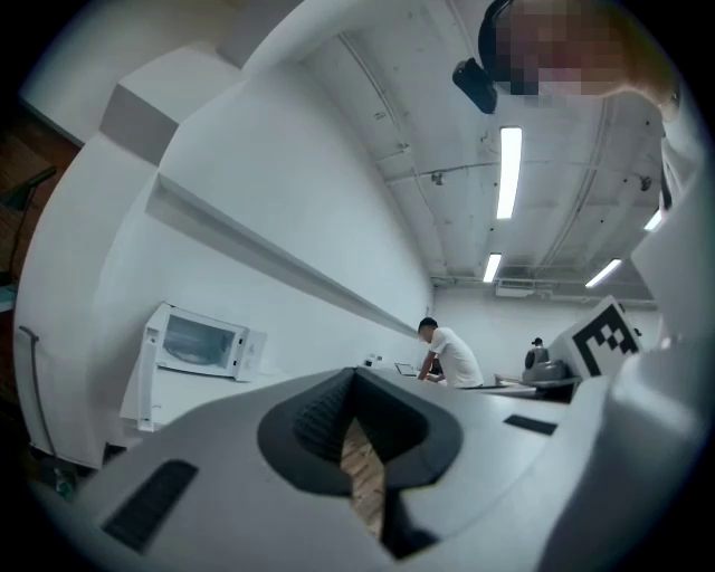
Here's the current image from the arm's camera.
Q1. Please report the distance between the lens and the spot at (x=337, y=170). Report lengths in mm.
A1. 1259 mm.

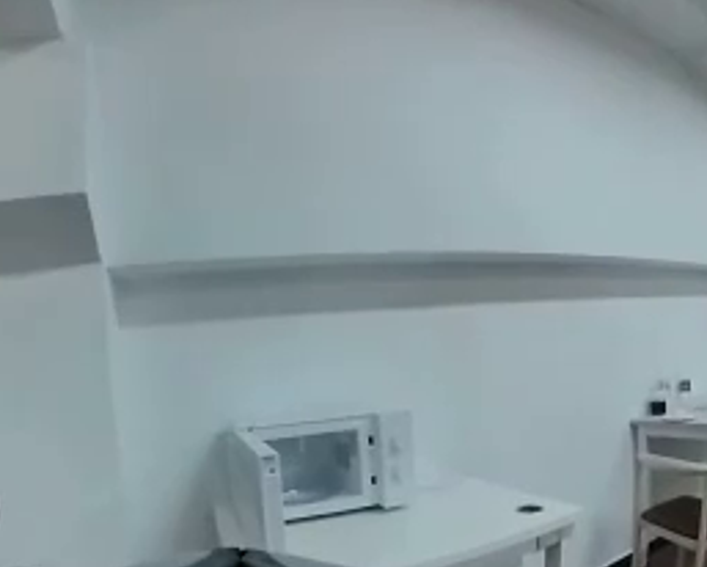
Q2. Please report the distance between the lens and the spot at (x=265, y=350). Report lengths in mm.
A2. 1241 mm.

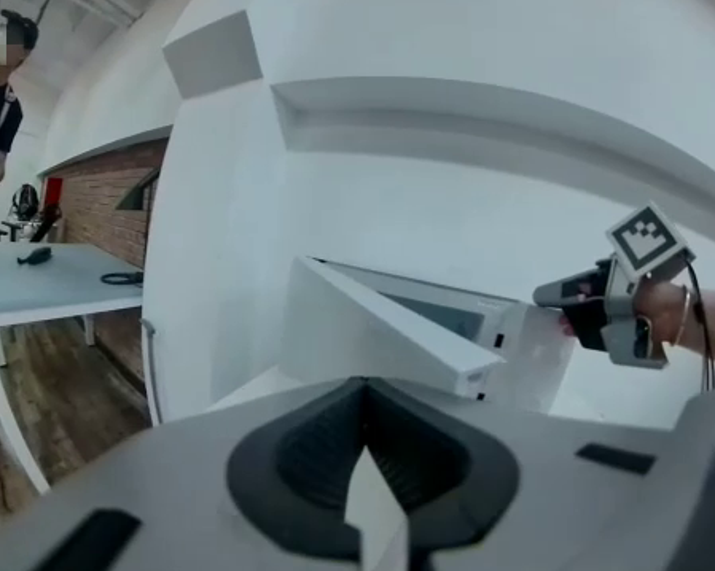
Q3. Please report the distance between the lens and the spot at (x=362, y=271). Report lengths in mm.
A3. 381 mm.

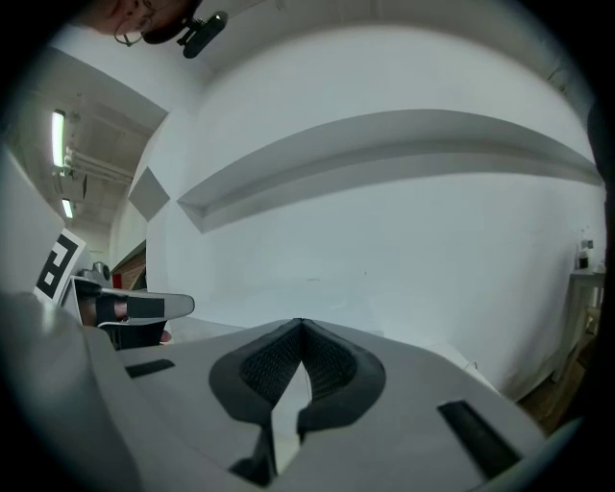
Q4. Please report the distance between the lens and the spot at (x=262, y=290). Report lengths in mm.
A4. 540 mm.

